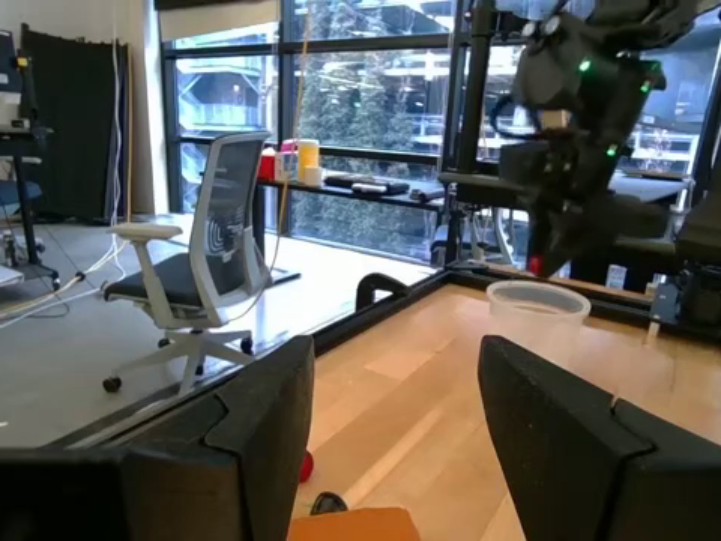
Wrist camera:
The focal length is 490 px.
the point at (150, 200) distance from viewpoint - 4.25m
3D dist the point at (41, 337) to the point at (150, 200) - 2.16m
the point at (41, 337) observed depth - 2.33m
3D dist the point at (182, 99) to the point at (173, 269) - 3.23m
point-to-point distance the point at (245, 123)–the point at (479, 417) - 4.10m
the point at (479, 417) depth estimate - 0.44m
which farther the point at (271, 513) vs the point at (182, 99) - the point at (182, 99)
